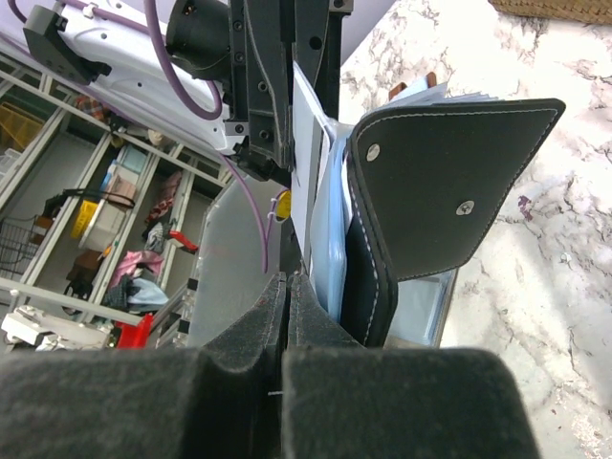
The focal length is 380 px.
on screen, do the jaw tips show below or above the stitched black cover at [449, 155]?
below
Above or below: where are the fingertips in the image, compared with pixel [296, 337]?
above
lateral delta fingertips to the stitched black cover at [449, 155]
right: 6.4 centimeters
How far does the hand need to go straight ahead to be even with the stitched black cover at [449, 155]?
~4.1 centimeters
